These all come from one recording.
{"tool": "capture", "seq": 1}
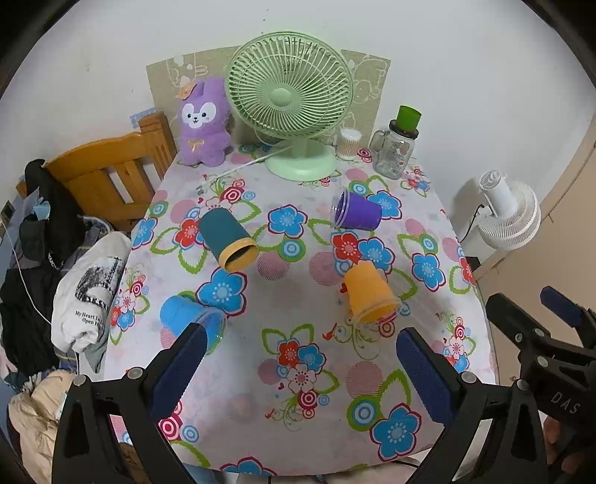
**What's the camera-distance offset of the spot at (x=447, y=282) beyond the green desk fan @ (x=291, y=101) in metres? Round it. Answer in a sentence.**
The spot at (x=447, y=282) sits 0.09 meters further back.

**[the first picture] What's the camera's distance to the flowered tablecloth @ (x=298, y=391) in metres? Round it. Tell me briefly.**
Close to 0.28 meters.

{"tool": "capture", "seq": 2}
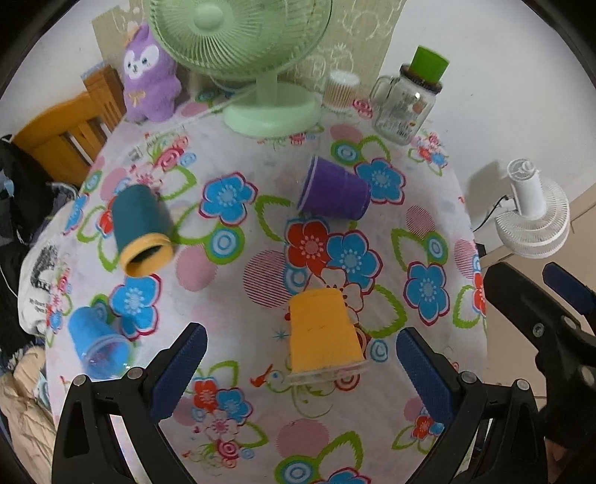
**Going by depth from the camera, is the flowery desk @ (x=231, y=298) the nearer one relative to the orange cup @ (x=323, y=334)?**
no

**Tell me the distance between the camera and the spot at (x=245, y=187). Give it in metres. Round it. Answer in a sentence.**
It's roughly 0.29 meters from the lens.

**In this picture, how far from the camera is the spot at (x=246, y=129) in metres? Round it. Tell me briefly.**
About 0.32 meters from the camera.

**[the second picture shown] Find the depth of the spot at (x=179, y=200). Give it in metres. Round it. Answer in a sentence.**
It's roughly 0.27 meters from the lens.

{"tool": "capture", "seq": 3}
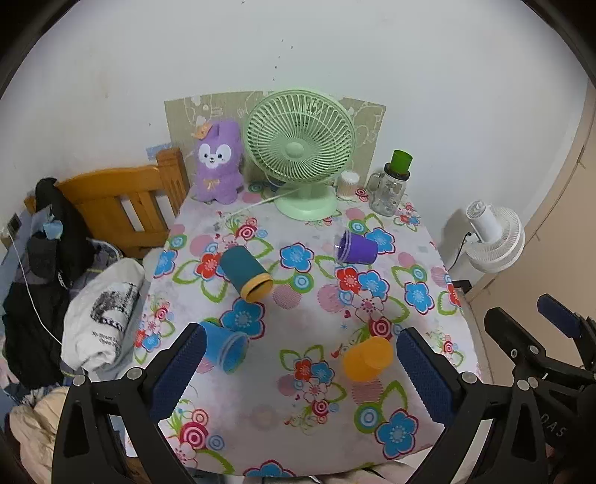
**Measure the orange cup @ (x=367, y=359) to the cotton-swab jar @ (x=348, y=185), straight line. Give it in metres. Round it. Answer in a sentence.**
That's roughly 0.48 meters.

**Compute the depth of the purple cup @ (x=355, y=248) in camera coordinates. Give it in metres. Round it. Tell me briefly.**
0.46 meters from the camera.

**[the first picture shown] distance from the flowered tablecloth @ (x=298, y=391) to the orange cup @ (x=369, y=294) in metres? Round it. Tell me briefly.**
Roughly 0.17 meters.

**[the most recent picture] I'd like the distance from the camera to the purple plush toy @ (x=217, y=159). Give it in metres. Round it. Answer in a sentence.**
I'd estimate 0.51 meters.

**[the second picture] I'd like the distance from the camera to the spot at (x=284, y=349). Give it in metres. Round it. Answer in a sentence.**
It's 0.23 meters away.

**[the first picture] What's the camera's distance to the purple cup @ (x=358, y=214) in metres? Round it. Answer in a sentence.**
That's 0.38 meters.

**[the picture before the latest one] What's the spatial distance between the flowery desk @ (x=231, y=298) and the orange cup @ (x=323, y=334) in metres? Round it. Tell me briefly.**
Best guess: 0.11 meters.

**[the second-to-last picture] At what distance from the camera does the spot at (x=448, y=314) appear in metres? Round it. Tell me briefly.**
Roughly 0.26 meters.

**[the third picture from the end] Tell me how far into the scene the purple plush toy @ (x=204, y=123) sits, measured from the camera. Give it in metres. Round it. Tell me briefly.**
Looks like 0.42 meters.

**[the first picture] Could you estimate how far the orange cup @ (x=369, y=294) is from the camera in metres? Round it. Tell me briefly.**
Depth: 0.30 meters.

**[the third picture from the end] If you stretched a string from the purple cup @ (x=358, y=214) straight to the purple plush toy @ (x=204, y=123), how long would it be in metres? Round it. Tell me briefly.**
Around 0.40 meters.

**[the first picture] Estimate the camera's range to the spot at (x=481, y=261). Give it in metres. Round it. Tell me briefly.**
Approximately 1.24 meters.

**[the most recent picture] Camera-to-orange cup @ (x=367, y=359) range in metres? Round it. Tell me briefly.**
0.30 meters or so.

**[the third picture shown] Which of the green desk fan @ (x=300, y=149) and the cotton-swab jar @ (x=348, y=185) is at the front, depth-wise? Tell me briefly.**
Looks like the green desk fan.

